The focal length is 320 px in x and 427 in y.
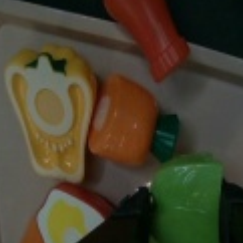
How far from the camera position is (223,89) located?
0.160 m

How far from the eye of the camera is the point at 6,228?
22.7cm

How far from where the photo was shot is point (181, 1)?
159 mm

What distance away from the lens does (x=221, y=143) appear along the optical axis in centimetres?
16.6

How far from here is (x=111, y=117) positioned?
0.528ft

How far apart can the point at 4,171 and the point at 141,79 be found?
105 millimetres

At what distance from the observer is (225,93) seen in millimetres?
160

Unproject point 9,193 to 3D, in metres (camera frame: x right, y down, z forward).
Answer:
(-0.074, 0.037, 0.219)

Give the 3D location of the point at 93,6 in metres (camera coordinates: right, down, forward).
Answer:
(-0.014, -0.045, 0.175)

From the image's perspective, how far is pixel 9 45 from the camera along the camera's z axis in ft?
0.640

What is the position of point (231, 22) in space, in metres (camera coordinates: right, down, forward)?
(0.054, -0.036, 0.153)

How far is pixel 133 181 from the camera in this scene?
0.613 feet

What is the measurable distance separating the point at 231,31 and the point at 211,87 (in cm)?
2.3

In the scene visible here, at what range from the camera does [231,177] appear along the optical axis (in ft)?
0.553
